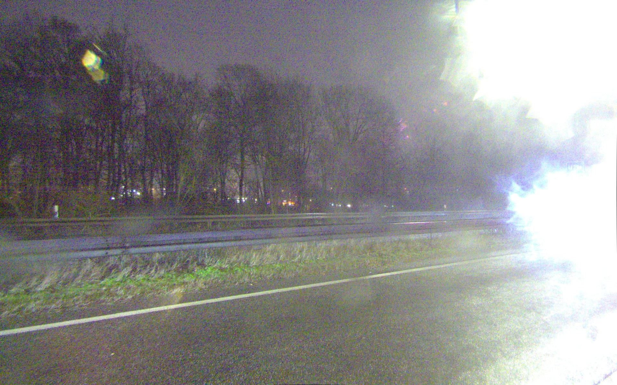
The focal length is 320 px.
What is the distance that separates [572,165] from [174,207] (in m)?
20.2

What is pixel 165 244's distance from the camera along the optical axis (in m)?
5.43

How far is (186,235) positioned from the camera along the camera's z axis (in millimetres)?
5571

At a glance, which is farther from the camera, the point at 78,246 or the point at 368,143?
the point at 368,143

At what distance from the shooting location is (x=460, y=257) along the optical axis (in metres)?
7.36

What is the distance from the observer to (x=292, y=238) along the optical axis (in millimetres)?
6661

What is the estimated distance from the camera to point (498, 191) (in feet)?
117

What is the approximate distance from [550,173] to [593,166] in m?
1.50

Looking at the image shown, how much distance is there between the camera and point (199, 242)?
224 inches

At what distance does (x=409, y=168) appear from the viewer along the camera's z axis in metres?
59.7

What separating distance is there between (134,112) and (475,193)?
41.0 m

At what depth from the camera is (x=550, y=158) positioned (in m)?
14.7

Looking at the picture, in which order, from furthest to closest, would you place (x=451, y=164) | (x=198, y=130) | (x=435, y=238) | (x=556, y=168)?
(x=451, y=164) > (x=198, y=130) > (x=556, y=168) > (x=435, y=238)

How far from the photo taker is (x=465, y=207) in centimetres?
3239

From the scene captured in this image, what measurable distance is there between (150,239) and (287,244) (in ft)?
9.16

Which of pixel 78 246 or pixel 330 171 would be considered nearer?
pixel 78 246

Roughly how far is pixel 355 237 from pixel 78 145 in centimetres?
2659

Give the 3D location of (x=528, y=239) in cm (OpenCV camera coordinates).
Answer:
(724, 142, 1052)

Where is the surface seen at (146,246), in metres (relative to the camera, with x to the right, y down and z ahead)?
(-2.74, 0.82, 5.25)

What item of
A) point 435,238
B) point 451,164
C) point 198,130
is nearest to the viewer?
point 435,238

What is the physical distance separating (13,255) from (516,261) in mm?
9221

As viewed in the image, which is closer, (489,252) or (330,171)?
(489,252)

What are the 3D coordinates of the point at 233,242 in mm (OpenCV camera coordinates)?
(-1475, 867, 6029)
